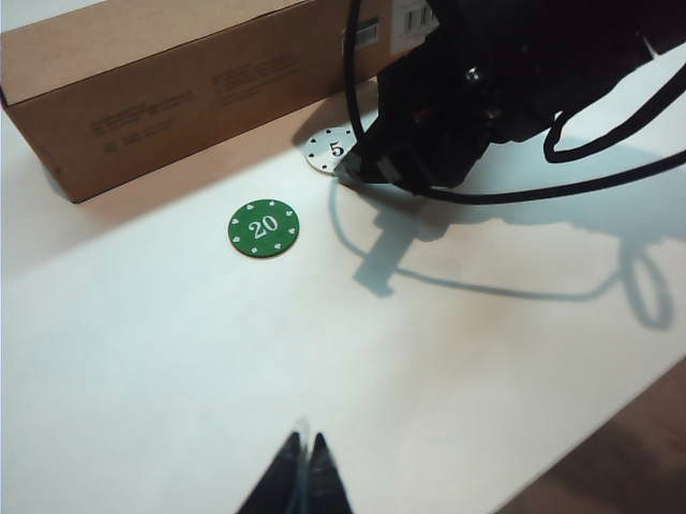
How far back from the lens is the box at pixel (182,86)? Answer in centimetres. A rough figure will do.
26 centimetres.
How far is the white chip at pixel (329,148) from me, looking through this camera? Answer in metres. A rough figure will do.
0.30 metres.
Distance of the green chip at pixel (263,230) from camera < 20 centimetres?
No.
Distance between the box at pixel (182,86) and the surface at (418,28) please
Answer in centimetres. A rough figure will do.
16 centimetres.
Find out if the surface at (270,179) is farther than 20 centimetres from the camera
Yes.
